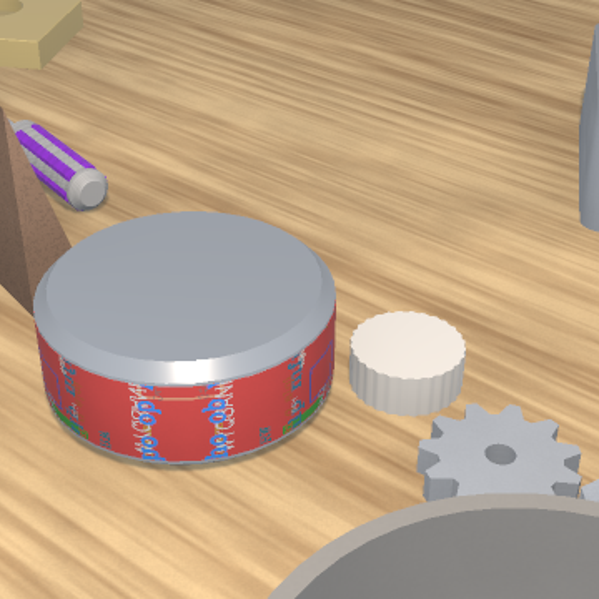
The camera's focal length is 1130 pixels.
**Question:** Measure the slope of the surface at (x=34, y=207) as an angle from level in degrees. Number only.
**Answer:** 90

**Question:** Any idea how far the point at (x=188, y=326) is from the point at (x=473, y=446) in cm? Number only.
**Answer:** 8.2

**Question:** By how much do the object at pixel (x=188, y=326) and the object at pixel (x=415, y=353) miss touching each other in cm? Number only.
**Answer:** 0.5

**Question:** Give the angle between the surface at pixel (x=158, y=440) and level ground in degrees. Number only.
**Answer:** 90

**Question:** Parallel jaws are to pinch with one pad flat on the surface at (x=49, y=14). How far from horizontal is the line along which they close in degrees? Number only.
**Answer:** 89

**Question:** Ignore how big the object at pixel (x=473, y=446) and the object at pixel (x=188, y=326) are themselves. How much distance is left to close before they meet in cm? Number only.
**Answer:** 3.2

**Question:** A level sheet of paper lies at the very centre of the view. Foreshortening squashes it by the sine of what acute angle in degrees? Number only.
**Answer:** 34

